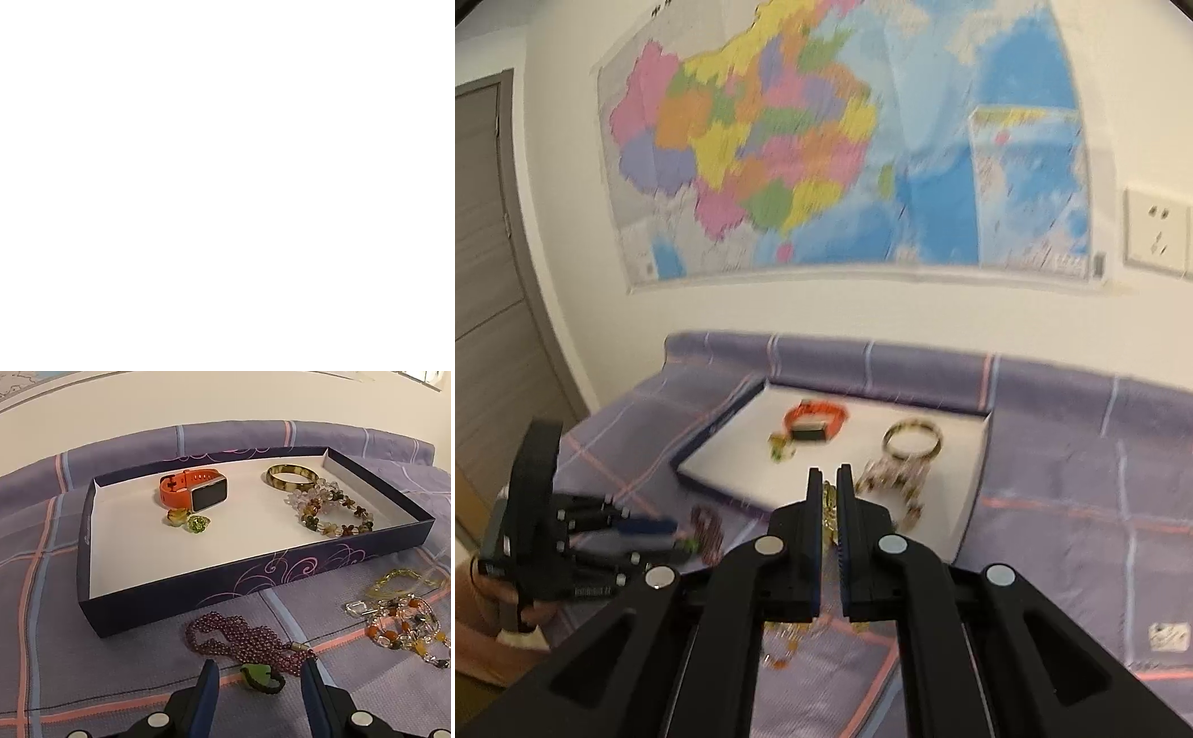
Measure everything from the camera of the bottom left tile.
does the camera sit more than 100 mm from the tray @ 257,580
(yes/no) yes
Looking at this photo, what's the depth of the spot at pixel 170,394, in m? Looks like 0.338 m.
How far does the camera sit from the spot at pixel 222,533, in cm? 22.9 cm from the camera.
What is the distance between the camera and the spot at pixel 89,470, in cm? Looks like 33.5 cm.
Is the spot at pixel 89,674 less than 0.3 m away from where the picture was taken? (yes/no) yes
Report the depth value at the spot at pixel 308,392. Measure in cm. Estimated at 38.8 cm.
